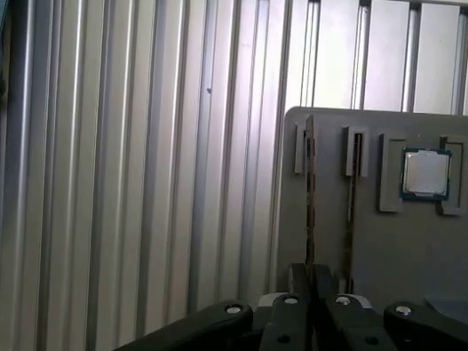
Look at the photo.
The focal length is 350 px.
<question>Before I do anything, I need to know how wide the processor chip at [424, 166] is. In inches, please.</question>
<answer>1.4 inches</answer>
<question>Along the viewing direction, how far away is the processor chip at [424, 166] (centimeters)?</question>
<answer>25.7 centimeters</answer>
